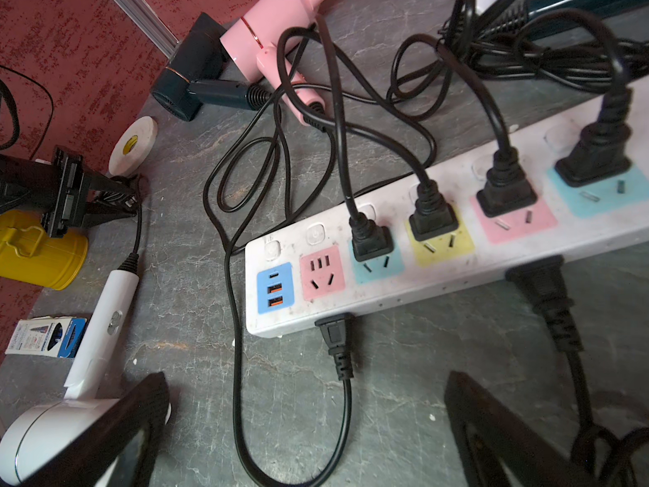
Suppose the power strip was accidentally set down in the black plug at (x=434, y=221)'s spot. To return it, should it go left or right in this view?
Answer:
right
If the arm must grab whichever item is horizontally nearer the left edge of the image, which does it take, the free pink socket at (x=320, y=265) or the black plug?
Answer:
the free pink socket
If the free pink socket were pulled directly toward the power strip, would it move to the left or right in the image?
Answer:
right
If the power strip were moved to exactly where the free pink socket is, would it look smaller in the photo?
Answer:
yes
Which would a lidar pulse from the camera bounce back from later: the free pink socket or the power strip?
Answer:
the free pink socket
